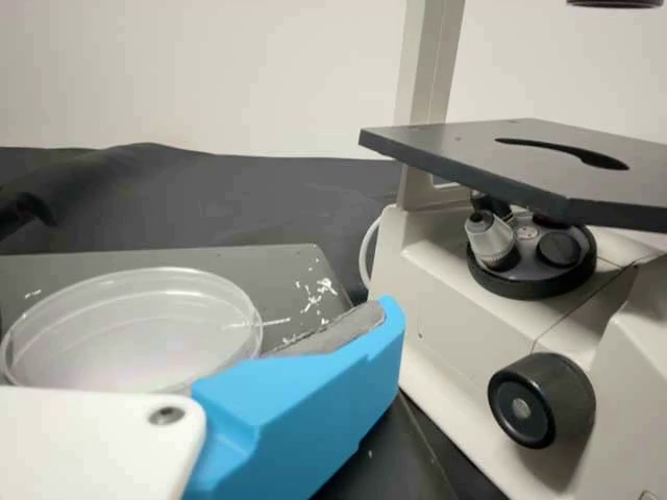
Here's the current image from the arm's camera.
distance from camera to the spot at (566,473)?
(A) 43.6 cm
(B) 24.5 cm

(B)

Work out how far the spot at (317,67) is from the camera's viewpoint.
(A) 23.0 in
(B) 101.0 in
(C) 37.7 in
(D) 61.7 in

(C)

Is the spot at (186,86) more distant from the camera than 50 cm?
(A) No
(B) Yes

(B)

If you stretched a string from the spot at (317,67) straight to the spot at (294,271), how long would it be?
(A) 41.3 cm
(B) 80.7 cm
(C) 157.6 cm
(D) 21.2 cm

(B)

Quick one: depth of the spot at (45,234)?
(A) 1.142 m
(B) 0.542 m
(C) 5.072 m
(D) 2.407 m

(B)

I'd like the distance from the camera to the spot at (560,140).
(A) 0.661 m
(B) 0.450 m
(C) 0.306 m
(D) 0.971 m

(C)

